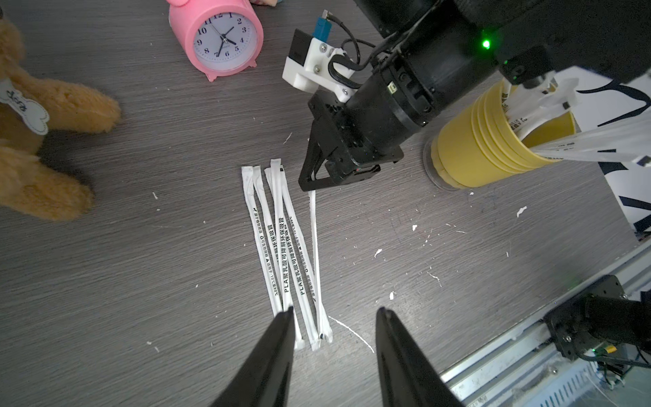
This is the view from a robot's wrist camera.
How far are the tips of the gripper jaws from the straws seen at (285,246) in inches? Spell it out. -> Nine inches.
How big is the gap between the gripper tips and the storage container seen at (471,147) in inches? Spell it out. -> Twelve inches.
